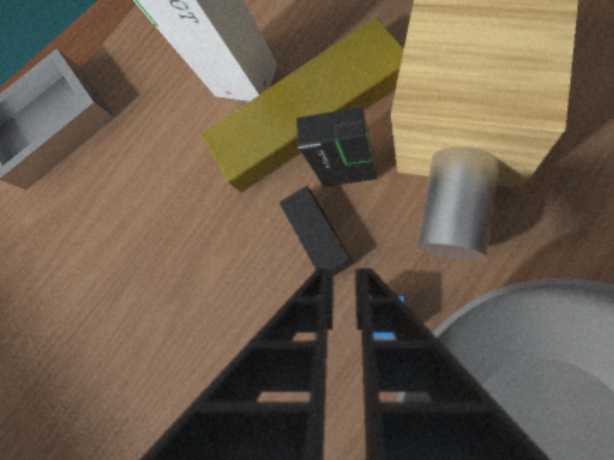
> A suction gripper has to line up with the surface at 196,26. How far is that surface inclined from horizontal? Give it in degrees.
90 deg
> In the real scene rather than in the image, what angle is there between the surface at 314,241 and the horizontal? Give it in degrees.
0 deg
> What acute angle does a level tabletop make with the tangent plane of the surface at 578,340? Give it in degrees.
37 deg
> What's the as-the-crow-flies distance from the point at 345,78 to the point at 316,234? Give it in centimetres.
9 cm
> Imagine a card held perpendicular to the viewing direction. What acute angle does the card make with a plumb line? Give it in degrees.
69 deg
